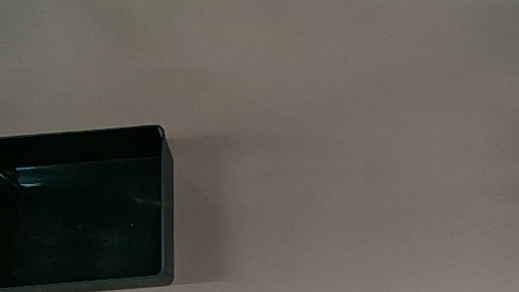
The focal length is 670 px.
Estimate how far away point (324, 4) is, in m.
1.223
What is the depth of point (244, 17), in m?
1.227
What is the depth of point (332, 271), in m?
1.075
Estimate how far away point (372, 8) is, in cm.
122.2
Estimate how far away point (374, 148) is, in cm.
114.3
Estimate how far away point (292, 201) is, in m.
1.115
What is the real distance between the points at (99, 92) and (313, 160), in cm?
40.1
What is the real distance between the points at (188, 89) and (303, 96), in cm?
20.3
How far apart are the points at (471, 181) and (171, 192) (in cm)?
49.8
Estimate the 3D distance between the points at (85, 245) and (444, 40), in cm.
71.3
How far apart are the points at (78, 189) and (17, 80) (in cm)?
24.6
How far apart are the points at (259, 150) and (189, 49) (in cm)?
23.6
